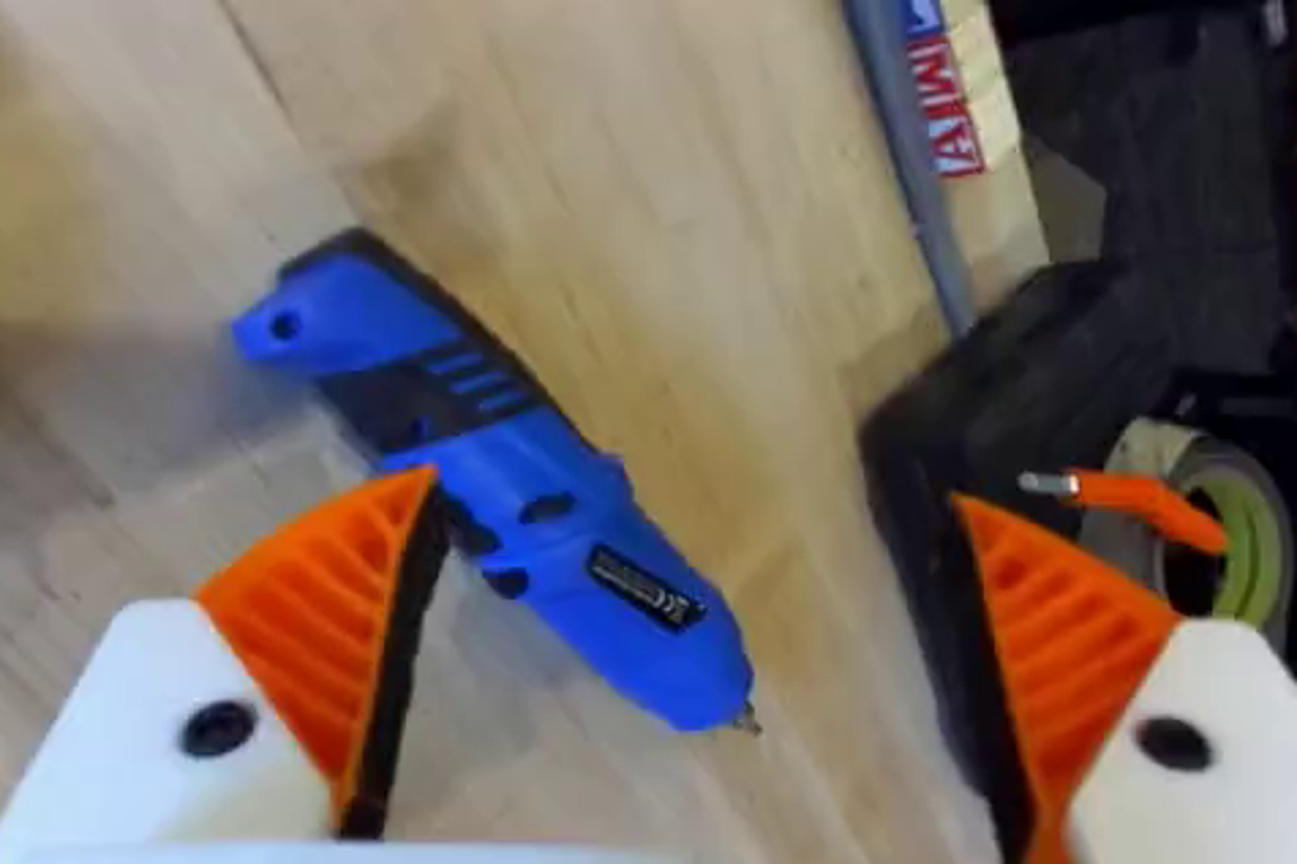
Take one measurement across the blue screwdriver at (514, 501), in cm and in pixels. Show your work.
Actual size ≈ 4.6 cm
Opposite edges: (466, 554), (577, 434)
Size in pixels = √((577 − 466)² + (554 − 434)²) = 163 px
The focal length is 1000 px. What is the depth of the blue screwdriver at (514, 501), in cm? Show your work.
Distance = focal length × actual size / size in pixels = 1000 × 4.6 / 163 = 28.2 cm
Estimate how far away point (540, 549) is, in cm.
28.0
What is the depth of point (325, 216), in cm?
26.6
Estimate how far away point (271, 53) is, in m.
0.25
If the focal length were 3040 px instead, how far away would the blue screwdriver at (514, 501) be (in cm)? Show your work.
Distance = focal length × actual size / size in pixels = 3040 × 4.6 / 163 = 85.8 cm
